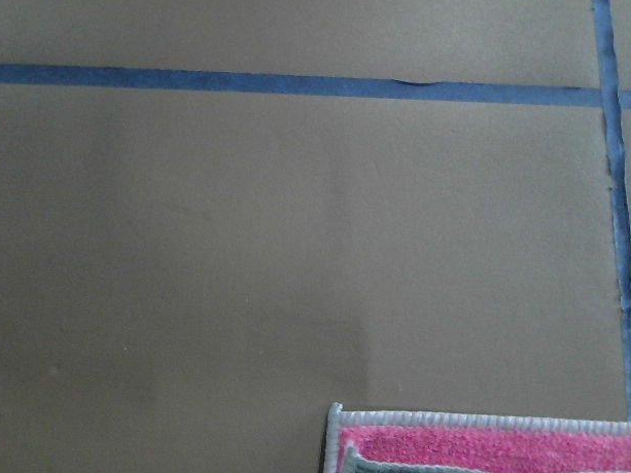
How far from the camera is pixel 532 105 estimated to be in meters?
0.244

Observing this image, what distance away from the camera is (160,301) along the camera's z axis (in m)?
0.217

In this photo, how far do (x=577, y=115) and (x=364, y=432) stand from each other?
19.0cm

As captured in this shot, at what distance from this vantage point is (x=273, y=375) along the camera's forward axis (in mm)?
214

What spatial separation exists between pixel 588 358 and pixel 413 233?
3.96 inches

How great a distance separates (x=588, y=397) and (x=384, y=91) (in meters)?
0.176

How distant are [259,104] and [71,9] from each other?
0.346 ft

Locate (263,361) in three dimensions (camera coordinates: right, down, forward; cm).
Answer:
(-2.4, 5.6, 21.5)

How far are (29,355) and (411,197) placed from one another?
0.187 m

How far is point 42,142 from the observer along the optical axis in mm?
227

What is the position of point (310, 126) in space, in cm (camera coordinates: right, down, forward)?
(-0.3, -5.4, 23.5)

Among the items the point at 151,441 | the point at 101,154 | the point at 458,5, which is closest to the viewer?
the point at 151,441

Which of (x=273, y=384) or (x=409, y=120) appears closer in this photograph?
(x=273, y=384)

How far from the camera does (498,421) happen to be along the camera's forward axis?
215mm

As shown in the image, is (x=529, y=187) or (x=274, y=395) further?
(x=529, y=187)

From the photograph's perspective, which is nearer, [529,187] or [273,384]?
[273,384]

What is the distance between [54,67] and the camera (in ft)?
0.767

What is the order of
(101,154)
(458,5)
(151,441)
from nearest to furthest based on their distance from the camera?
(151,441) < (101,154) < (458,5)

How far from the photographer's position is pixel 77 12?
0.238 meters

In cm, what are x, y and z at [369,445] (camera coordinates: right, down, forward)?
(2.3, 9.2, 20.9)

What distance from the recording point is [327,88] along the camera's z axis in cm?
24.0

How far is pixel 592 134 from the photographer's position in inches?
9.58

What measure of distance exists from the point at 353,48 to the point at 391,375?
0.162 meters
